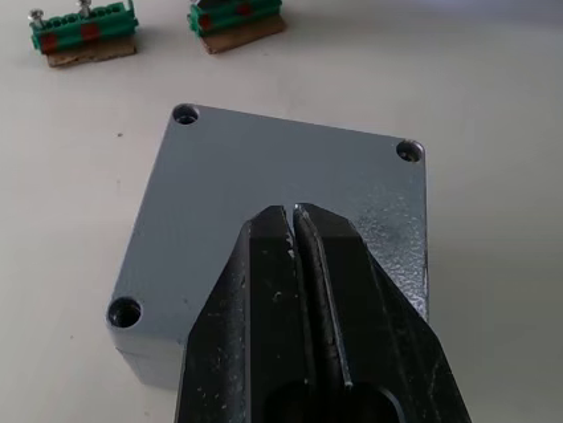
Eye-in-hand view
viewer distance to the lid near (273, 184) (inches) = 5.5
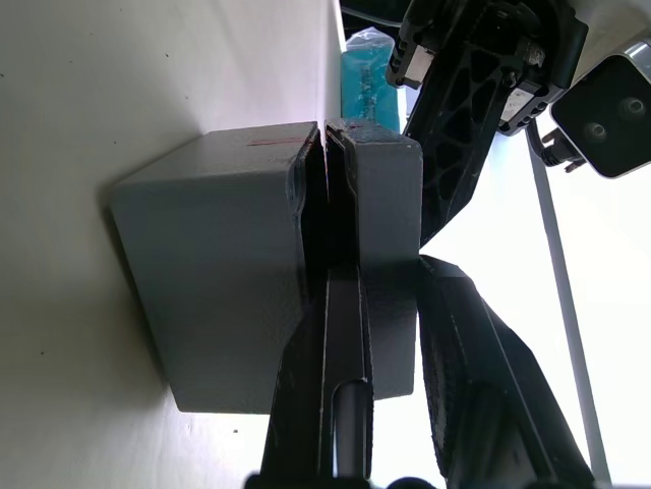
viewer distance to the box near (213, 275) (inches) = 3.6
